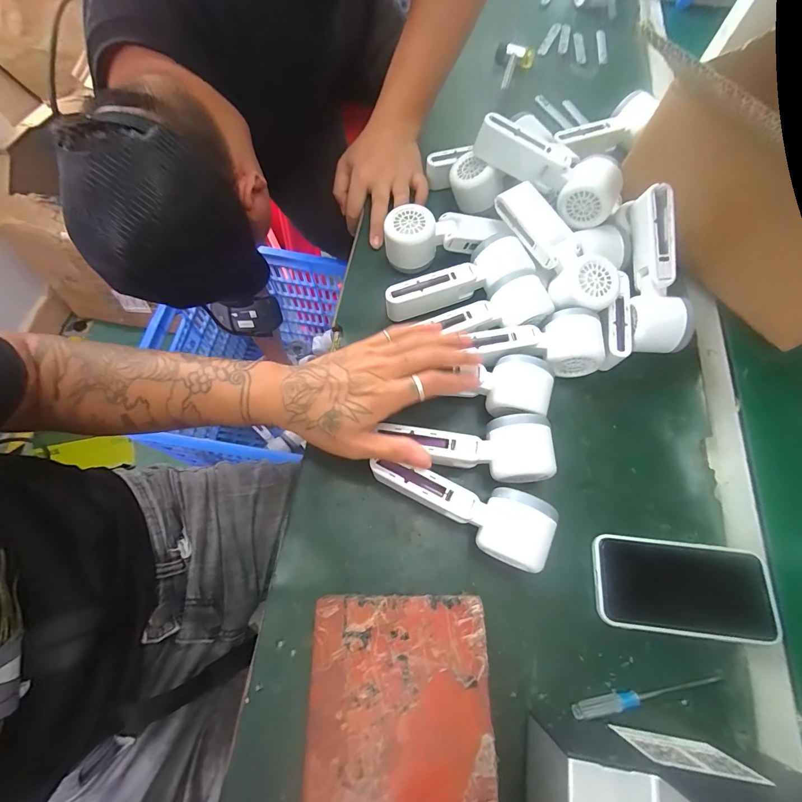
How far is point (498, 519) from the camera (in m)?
0.322
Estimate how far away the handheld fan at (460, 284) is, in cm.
42.4
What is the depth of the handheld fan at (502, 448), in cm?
36.1
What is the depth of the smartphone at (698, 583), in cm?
33.9
